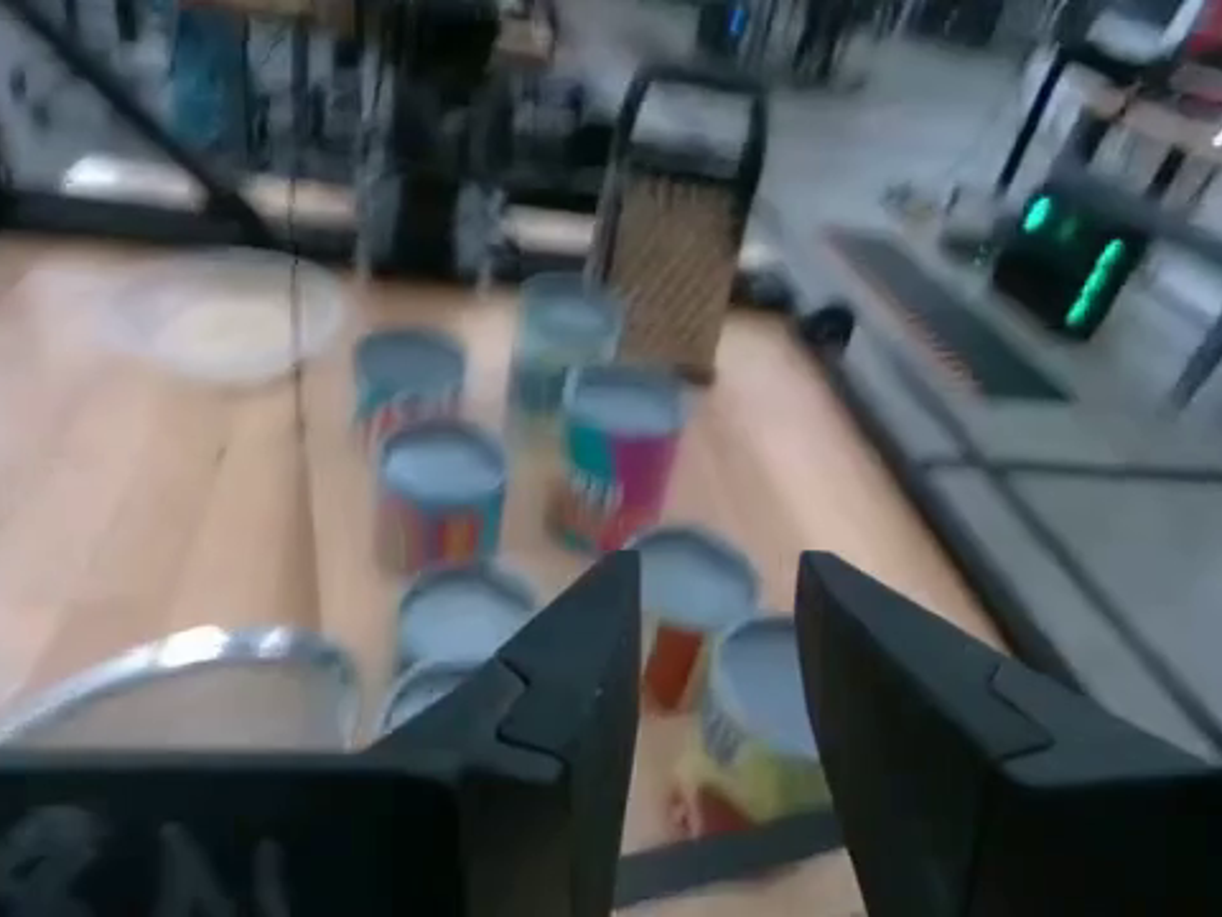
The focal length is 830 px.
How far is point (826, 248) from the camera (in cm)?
412.4
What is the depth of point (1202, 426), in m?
3.249
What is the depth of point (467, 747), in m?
0.058
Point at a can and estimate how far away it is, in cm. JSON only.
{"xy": [441, 469], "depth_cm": 41.0}
